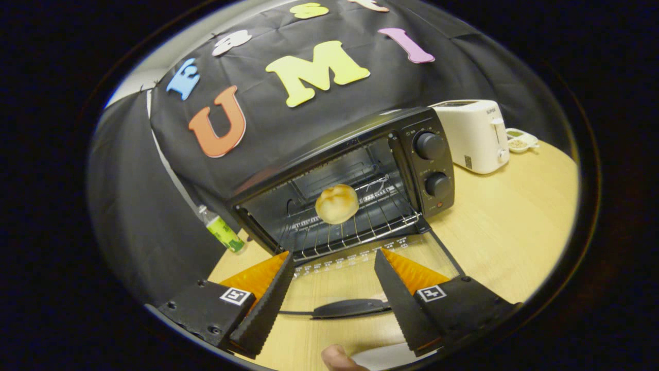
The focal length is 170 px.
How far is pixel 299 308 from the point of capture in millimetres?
199

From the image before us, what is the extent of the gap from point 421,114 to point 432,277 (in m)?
0.19

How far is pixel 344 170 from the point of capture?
42.1 cm

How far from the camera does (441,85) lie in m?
0.46

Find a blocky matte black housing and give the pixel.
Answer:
(206, 312)

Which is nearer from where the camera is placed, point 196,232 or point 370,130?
point 370,130

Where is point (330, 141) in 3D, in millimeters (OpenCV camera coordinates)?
(-5, -72, 201)

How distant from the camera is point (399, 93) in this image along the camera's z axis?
0.49m

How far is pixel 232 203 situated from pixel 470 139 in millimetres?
433

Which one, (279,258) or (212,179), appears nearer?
(279,258)

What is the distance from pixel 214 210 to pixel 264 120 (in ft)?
1.81

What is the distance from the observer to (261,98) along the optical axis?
514 mm

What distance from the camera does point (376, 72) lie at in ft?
1.53

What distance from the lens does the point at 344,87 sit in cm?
50.0

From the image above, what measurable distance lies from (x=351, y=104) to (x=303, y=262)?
0.57m

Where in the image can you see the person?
(336, 358)

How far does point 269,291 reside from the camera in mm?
80

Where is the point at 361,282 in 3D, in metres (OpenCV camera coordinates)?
(0.040, 0.150, 0.210)

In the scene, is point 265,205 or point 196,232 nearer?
point 265,205
